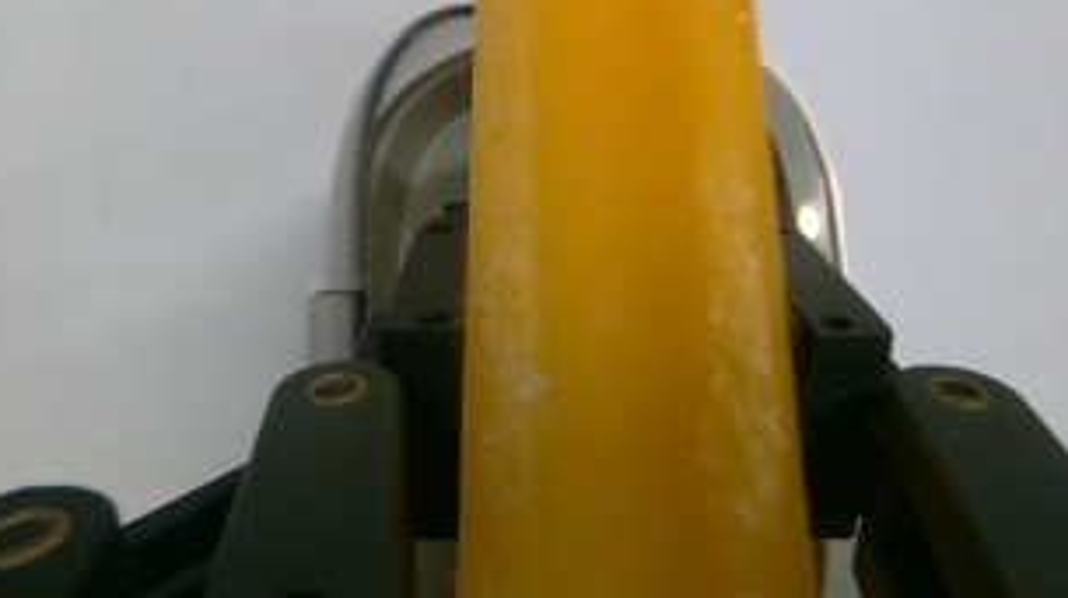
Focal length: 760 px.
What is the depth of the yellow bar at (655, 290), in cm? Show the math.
True size ≈ 3.0 cm
Edge pixels: (470, 290), (779, 290)
Apparent size = 779 − 470 = 309 px
Depth = focal length × true size / apparent size = 760 × 3.0 / 309 = 7.4 cm
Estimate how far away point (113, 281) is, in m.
0.161
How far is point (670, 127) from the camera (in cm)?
7.7
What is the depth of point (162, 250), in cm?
16.4
